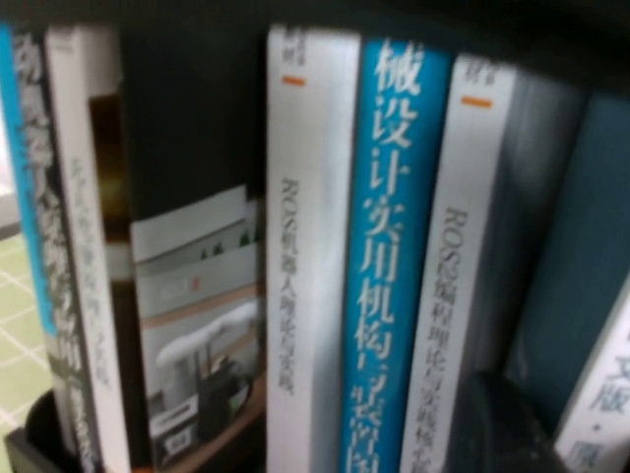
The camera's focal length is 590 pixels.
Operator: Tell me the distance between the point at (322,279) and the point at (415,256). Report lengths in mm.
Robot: 25 millimetres
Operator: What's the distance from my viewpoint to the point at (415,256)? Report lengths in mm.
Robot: 141 millimetres
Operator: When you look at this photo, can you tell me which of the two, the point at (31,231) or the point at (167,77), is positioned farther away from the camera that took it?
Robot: The point at (31,231)
